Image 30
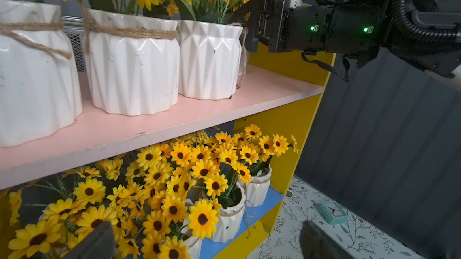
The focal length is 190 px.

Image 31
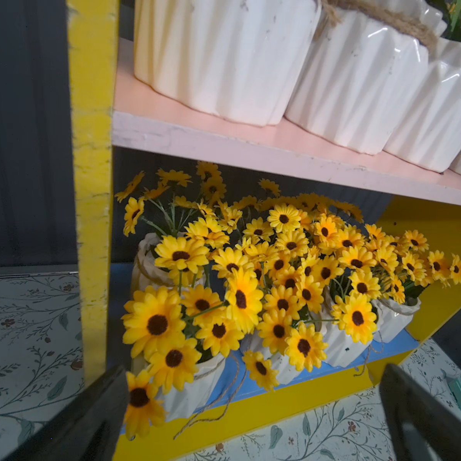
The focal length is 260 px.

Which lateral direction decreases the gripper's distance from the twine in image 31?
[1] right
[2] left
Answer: [1] right
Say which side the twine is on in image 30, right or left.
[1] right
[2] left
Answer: [2] left
